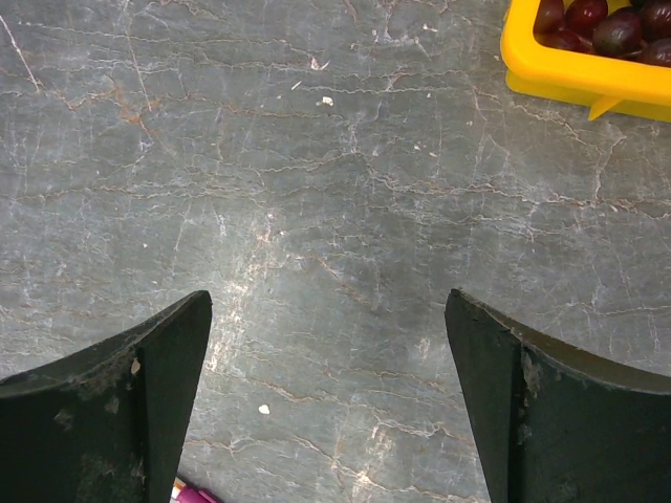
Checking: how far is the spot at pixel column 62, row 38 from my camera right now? 28.9 centimeters
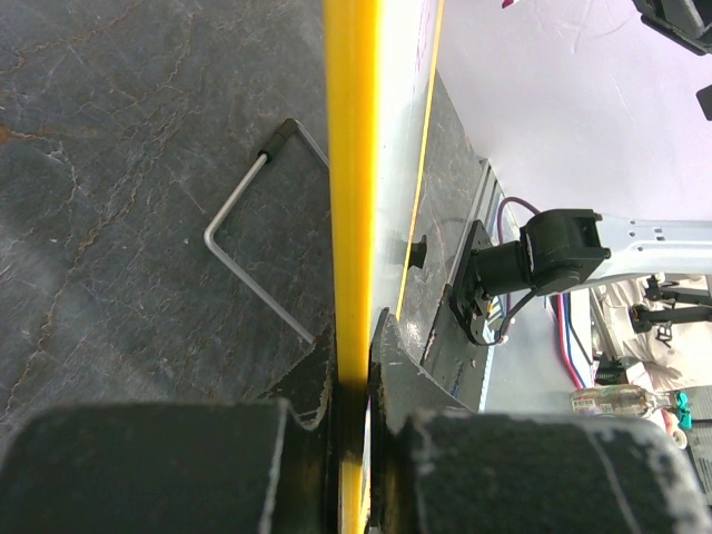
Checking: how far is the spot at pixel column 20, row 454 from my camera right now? 3.1 centimeters
